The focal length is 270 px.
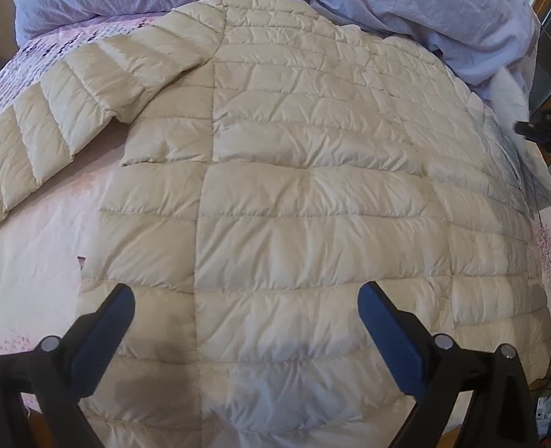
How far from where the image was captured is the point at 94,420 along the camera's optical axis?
0.10 metres

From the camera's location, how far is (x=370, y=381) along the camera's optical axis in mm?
140

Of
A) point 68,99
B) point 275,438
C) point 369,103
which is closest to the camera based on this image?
point 275,438

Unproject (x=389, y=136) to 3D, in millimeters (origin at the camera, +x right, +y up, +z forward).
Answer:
(113, 83, 238)

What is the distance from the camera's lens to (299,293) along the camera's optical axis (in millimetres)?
161

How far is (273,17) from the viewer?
0.28m

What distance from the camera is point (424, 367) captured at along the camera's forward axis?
6.3 cm

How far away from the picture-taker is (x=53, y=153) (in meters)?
0.16

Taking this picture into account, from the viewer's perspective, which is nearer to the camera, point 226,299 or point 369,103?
point 226,299

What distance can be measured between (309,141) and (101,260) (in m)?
0.18

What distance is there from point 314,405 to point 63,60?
413 millimetres

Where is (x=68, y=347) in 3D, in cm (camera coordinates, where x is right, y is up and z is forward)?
(-6.0, -3.8, 5.7)

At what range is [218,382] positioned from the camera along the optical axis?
144mm

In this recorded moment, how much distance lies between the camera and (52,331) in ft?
0.45

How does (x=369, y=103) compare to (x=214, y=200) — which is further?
(x=369, y=103)

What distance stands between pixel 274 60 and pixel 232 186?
0.547 feet

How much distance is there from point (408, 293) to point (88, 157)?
281mm

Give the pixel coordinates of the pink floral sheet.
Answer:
[11,258]
